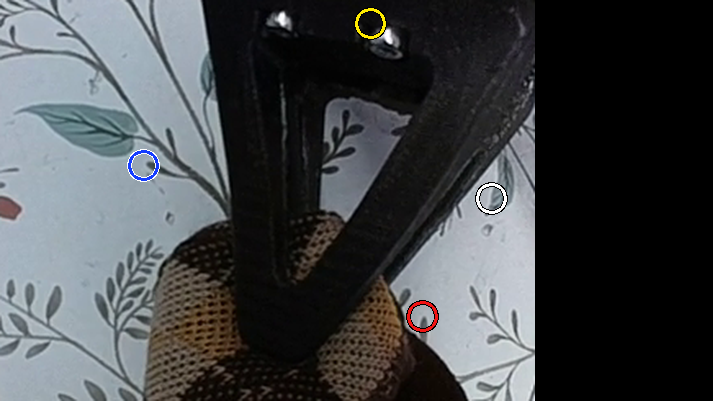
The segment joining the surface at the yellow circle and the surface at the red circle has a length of 9.5 centimeters.
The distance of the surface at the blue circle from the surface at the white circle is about 11.6 centimeters.
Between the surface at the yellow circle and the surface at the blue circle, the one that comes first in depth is the surface at the yellow circle.
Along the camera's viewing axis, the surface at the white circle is 18.1 centimeters out.
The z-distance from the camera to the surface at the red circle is 15.8 centimeters.
